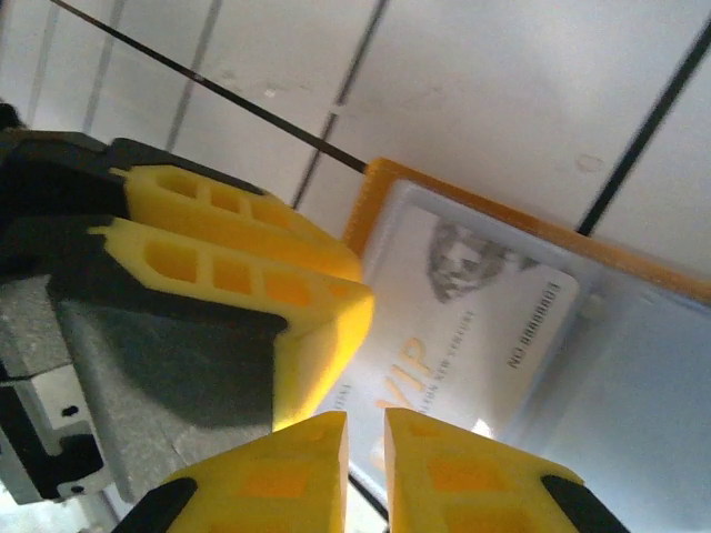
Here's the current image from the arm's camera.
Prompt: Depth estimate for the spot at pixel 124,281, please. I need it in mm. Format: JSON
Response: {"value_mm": 73}

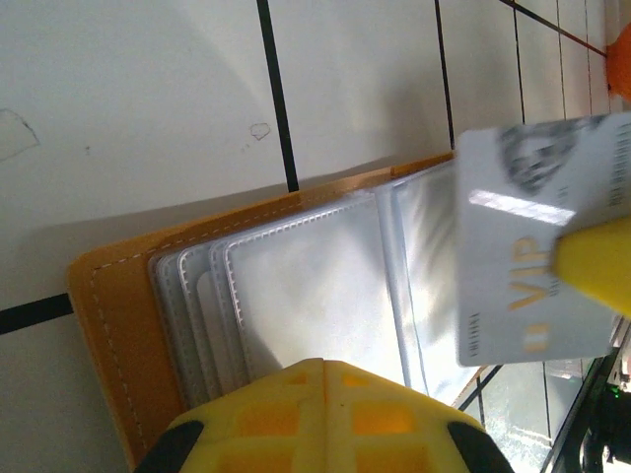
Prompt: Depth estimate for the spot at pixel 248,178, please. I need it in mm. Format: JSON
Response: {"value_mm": 100}

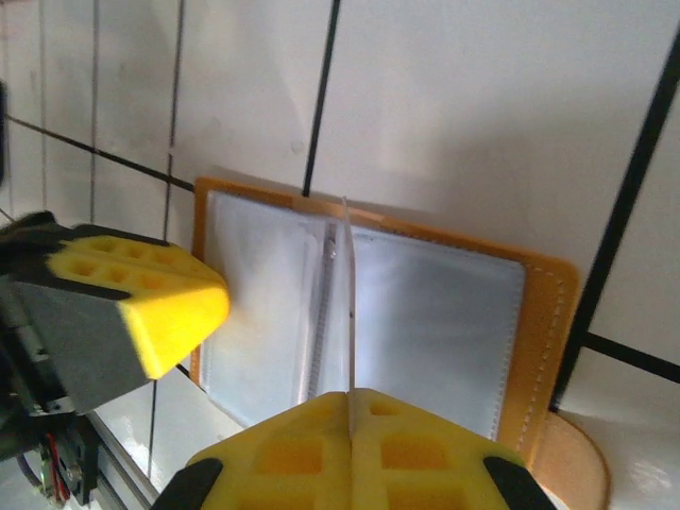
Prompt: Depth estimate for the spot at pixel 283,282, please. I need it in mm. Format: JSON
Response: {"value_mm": 156}

